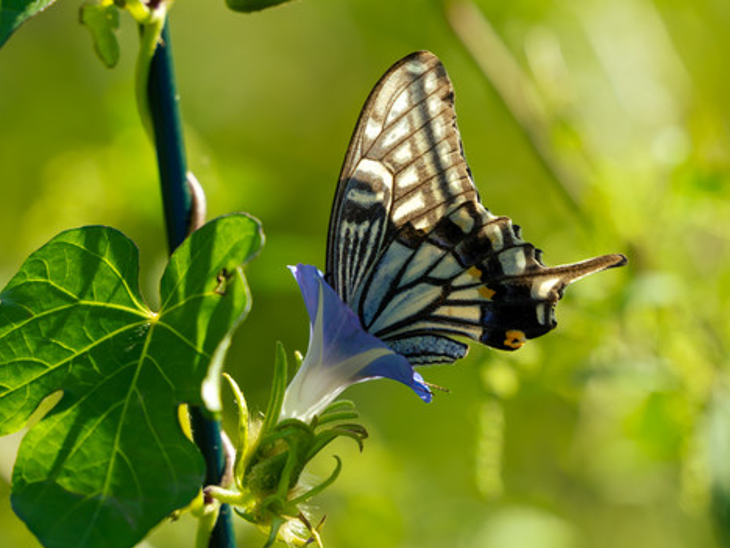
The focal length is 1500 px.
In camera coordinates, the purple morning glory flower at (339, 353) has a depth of 26.8 cm.
